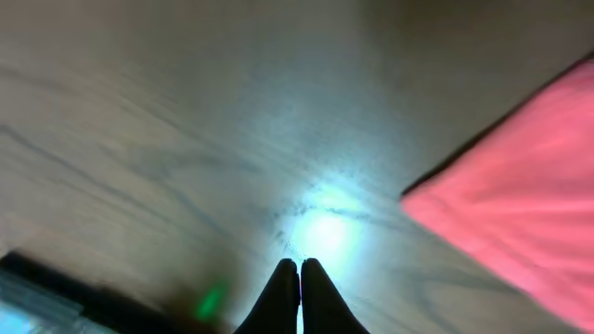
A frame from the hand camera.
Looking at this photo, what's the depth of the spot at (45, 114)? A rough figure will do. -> 9 in.
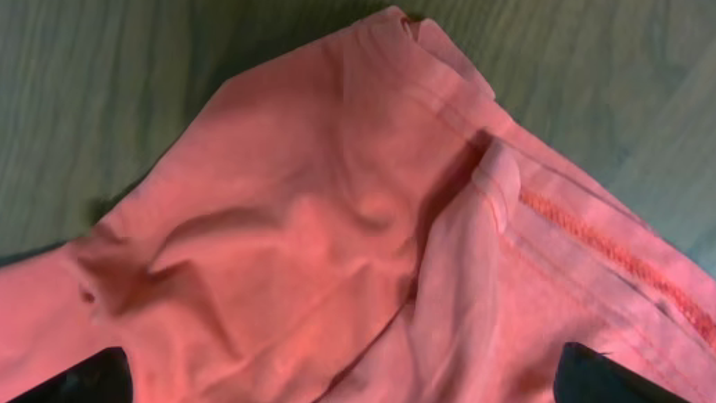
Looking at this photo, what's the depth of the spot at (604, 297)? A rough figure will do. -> 8 in.
